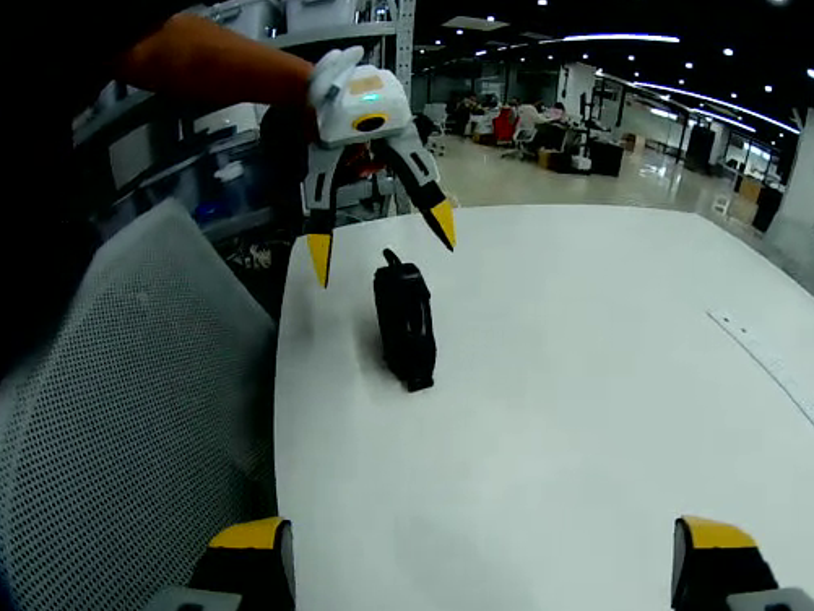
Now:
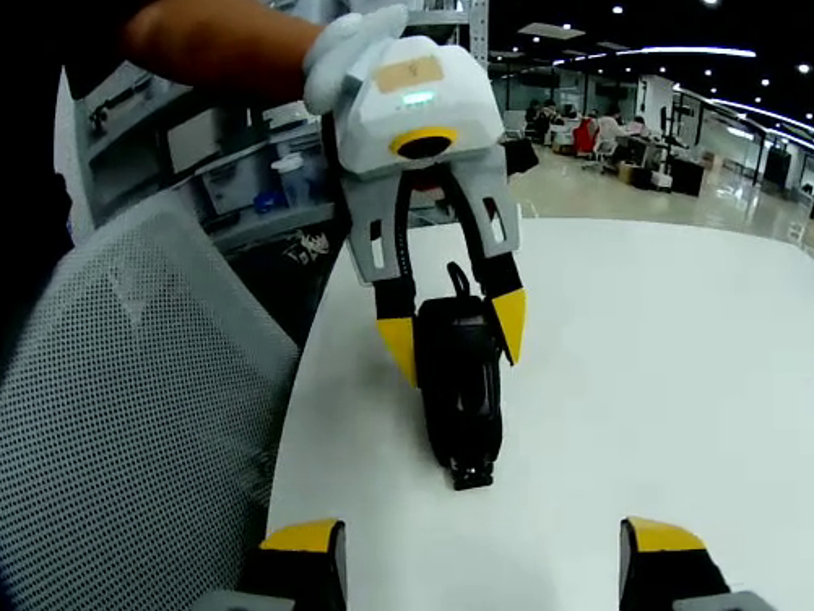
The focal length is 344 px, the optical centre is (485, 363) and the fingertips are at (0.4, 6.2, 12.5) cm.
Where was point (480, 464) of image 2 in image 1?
[422, 376]
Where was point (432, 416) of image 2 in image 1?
[389, 345]
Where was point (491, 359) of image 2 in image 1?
[424, 299]
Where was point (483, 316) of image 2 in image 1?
[417, 273]
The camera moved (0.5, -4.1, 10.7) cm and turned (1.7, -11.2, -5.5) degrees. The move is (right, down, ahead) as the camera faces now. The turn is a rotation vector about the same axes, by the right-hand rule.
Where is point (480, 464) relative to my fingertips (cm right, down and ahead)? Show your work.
Same point in image 1: (422, 376)
Lens distortion: small
With the camera's turn undone = (422, 376) rotated by (-1.7, 11.2, 5.5) degrees = (488, 383)
Shift in y = 383 - 464 = -81 px
Pixels from centre = 383 - 363 = 20 px
Depth = (focal length × move down - pixels from centre × move ahead) / shift = (344 × (-4.1) - 20 × 10.7) / (-81) = (-1410.4 - 214) / (-81) = -1624.4 / (-81) = 20.1 cm
Right of the camera = (x - centre x) × depth / focal length = (480 - 485) × 20.1 / 344 = -0.3 cm
Down from the camera = (y - centre y) × depth / focal length = (464 - 363) × 20.1 / 344 = 5.9 cm
From the fingertips = (right, down, depth) - fingertips = (-0.3, 5.9, 20.1) - (0.4, 6.2, 12.5) = (-0.7, -0.3, 7.6) cm
Would the fingertips close on that exact spot? no
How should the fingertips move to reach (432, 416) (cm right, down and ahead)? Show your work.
Same point in image 1: (389, 345)
Lens distortion: small
With the camera's turn undone = (389, 345) rotated by (-1.7, 11.2, 5.5) degrees = (460, 350)
Shift in y = 350 - 416 = -66 px
Pixels from centre = 350 - 363 = -13 px
Depth = (focal length × move down - pixels from centre × move ahead) / shift = (344 × (-4.1) - (-13) × 10.7) / (-66) = (-1410.4 - (-139.1)) / (-66) = -1271.3 / (-66) = 19.3 cm
Right of the camera = (x - centre x) × depth / focal length = (432 - 485) × 19.3 / 344 = -3.0 cm
Down from the camera = (y - centre y) × depth / focal length = (416 - 363) × 19.3 / 344 = 3.0 cm
From the fingertips = (right, down, depth) - fingertips = (-3.0, 3.0, 19.3) - (0.4, 6.2, 12.5) = (-3.4, -3.2, 6.8) cm
Would the fingertips close on that exact spot? no
